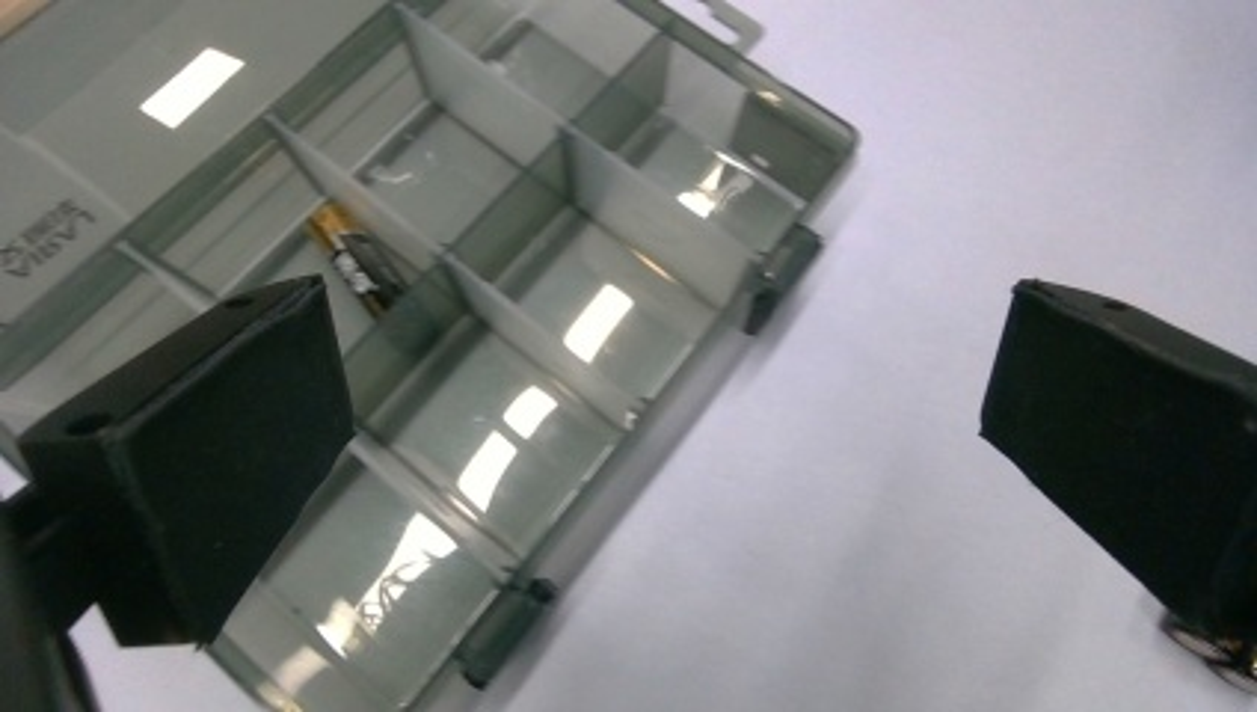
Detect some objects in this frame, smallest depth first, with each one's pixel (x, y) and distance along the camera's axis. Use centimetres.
1. black and gold battery: [360, 259]; 18.7 cm
2. clear plastic compartment box: [526, 223]; 19.1 cm

